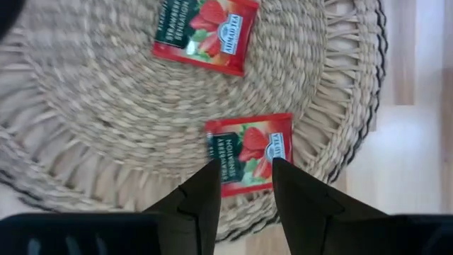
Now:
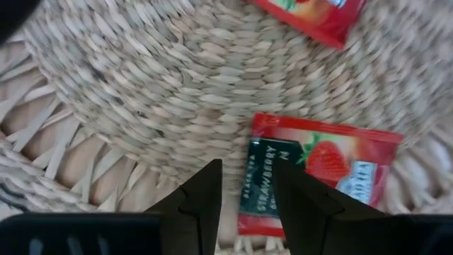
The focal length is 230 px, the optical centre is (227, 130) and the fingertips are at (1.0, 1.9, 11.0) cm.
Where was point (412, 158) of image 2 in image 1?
[304, 124]
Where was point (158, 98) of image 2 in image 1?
[147, 128]
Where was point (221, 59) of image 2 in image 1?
[178, 96]
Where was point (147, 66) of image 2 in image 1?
[136, 111]
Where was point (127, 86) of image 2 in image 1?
[126, 126]
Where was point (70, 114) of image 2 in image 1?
[93, 152]
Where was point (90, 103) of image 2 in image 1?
[105, 142]
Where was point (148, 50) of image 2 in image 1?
[134, 102]
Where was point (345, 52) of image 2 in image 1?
[246, 76]
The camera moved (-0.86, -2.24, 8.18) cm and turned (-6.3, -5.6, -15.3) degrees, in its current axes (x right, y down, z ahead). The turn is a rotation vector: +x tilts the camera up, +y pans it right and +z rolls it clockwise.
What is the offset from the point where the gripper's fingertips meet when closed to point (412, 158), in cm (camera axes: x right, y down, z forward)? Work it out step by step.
In image 1: (304, 124)
Lens distortion: small
Corrected for the turn = (304, 124) rotated by (6.3, 5.6, 15.3) degrees = (332, 123)
Disparity in x = 332 - 412 = -80 px
Pixels from centre = 332 - 227 = 105 px
Depth = (focal length * move right - pixels from centre * move ahead) / disparity = (230 * (-0.86) - 105 * 8.18) / (-80) = (-197.8 - 858.9) / (-80) = -1056.7 / (-80) = 13.2 cm
Right of the camera = (x - centre x) * depth / focal length = (412 - 227) * 13.2 / 230 = 10.6 cm
Down from the camera = (y - centre y) * depth / focal length = (158 - 130) * 13.2 / 230 = 1.6 cm
From the fingertips = (right, down, depth) - fingertips = (10.6, 1.6, 13.2) - (1.0, 1.9, 11.0) = (9.6, -0.3, 2.2) cm
Is that point where the fingertips would close? no
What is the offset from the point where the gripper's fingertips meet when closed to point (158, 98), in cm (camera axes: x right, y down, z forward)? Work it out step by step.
In image 1: (147, 128)
Lens distortion: small
Corrected for the turn = (147, 128) rotated by (6.3, 5.6, 15.3) degrees = (177, 85)
Disparity in x = 177 - 158 = 19 px
Pixels from centre = 177 - 227 = -50 px
Depth = (focal length * move right - pixels from centre * move ahead) / disparity = (230 * (-0.86) - (-50) * 8.18) / 19 = (-197.8 - (-409)) / 19 = 211.2 / 19 = 11.1 cm
Right of the camera = (x - centre x) * depth / focal length = (158 - 227) * 11.1 / 230 = -3.3 cm
Down from the camera = (y - centre y) * depth / focal length = (98 - 130) * 11.1 / 230 = -1.5 cm
From the fingertips = (right, down, depth) - fingertips = (-3.3, -1.5, 11.1) - (1.0, 1.9, 11.0) = (-4.3, -3.4, 0.1) cm
Is that point where the fingertips would close? no
